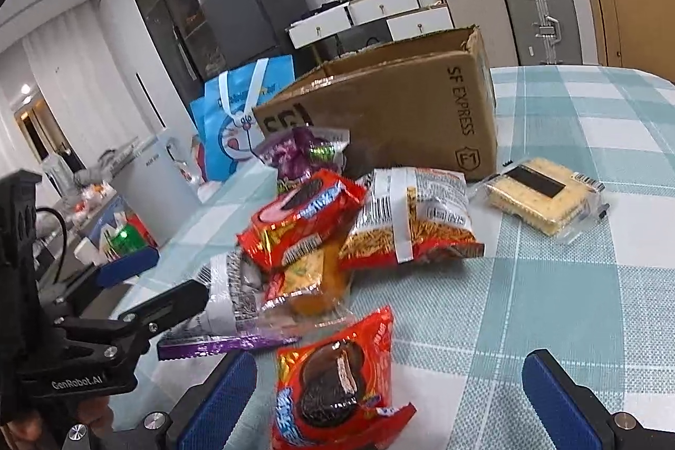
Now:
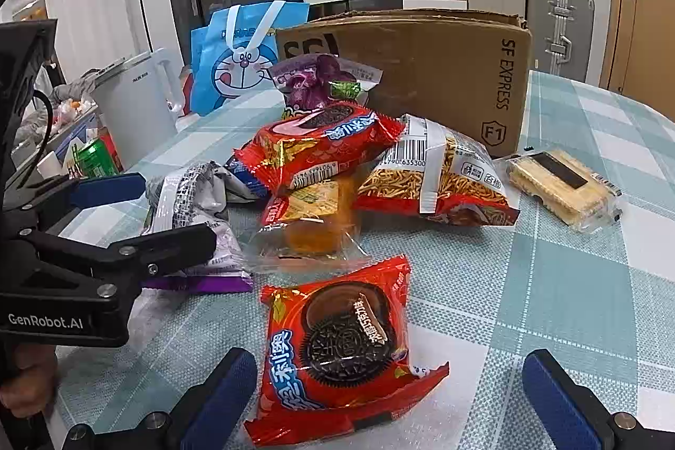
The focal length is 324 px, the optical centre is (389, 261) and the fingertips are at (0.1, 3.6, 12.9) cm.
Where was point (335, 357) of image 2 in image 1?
[320, 406]
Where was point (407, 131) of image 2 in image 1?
[372, 190]
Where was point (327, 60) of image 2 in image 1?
[300, 131]
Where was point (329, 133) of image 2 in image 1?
[303, 212]
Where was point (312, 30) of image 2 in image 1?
[282, 103]
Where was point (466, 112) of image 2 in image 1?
[438, 145]
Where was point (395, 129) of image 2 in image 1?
[360, 193]
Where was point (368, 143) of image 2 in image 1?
[341, 210]
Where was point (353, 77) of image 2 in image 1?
[327, 141]
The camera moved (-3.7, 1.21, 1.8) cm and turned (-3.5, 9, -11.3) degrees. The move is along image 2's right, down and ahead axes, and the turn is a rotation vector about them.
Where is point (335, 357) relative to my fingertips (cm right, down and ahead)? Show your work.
Same point in image 1: (320, 406)
Lens distortion: too large to triangulate
Depth ~ 9.1 cm
Right of the camera = (x - centre x) * depth / focal length = (335 - 389) * 9.1 / 324 = -1.5 cm
Down from the camera = (y - centre y) * depth / focal length = (357 - 261) * 9.1 / 324 = 2.7 cm
From the fingertips = (right, down, depth) - fingertips = (-1.5, 2.7, 9.1) - (0.1, 3.6, 12.9) = (-1.6, -0.9, -3.8) cm
Between the fingers? maybe
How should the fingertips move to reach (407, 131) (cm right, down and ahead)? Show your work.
Same point in image 1: (372, 190)
Lens distortion: small
Corrected for the turn = (372, 190) rotated by (3.5, -9, 11.3) degrees = (337, 160)
Shift in x = 337 - 407 = -70 px
Pixels from centre = 337 - 389 = -52 px
Depth = (focal length * move right - pixels from centre * move ahead) / shift = (324 * (-3.7) - (-52) * 1.8) / (-70) = (-1198.8 - (-93.6)) / (-70) = -1105.2 / (-70) = 15.8 cm
Right of the camera ~ 0.9 cm
Down from the camera ~ -6.8 cm
From the fingertips = (right, down, depth) - fingertips = (0.9, -6.8, 15.8) - (0.1, 3.6, 12.9) = (0.8, -10.4, 2.9) cm
Between the fingers? no
